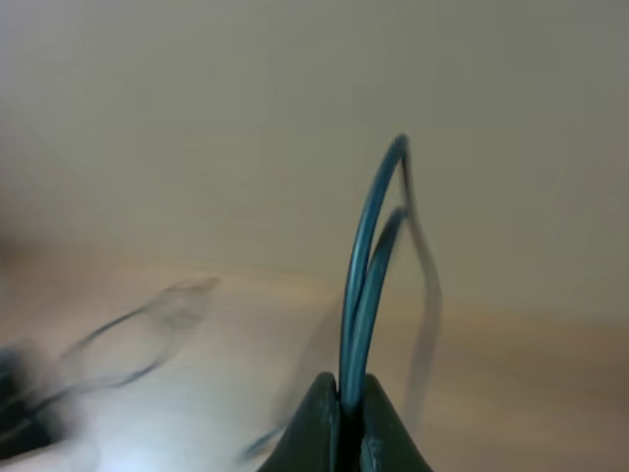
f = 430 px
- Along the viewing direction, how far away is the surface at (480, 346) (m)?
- 0.532 metres
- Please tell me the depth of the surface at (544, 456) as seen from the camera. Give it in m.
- 0.411 metres
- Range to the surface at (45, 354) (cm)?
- 61.6 centimetres
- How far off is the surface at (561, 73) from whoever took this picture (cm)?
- 37.0 centimetres
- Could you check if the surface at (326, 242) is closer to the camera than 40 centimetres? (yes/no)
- no
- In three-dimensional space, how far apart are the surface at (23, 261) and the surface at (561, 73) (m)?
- 0.891 metres
